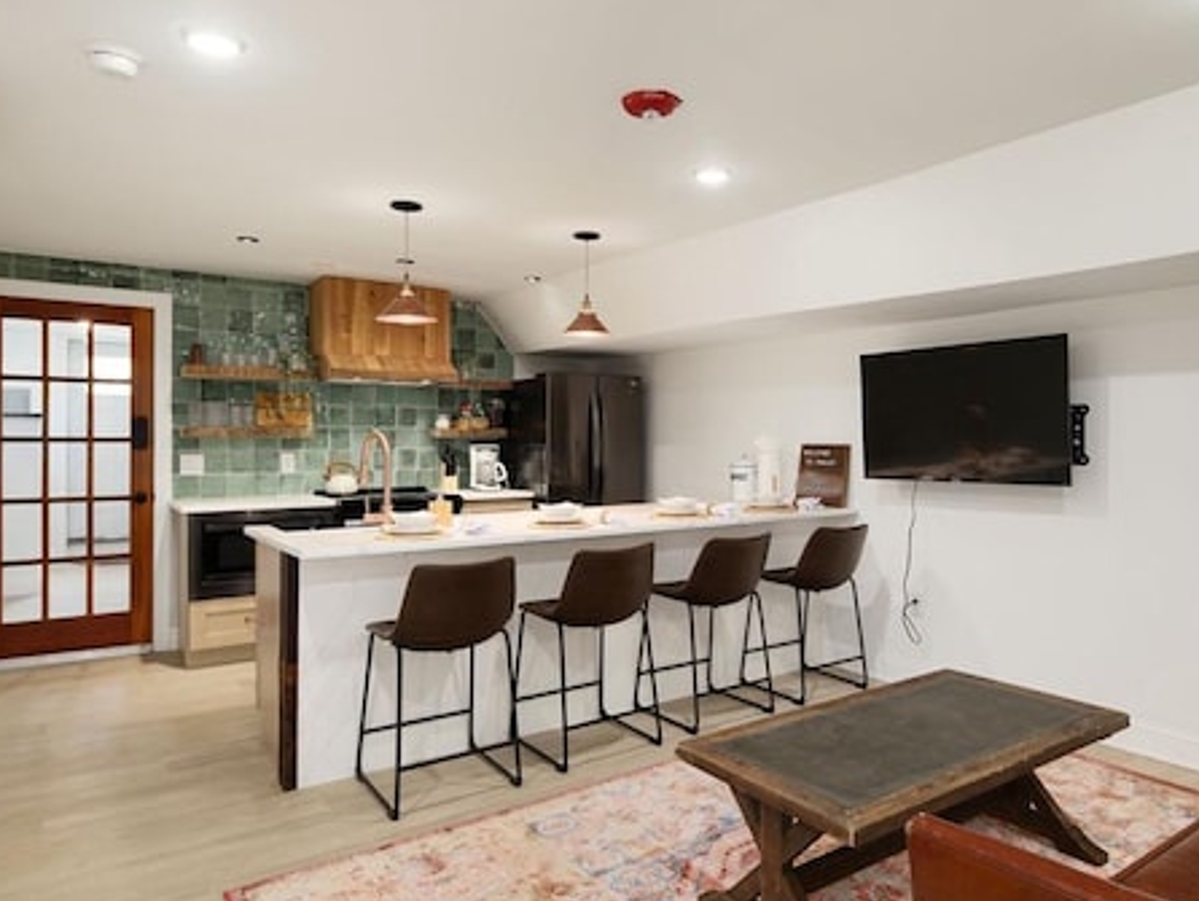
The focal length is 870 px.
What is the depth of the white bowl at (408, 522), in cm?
367.7
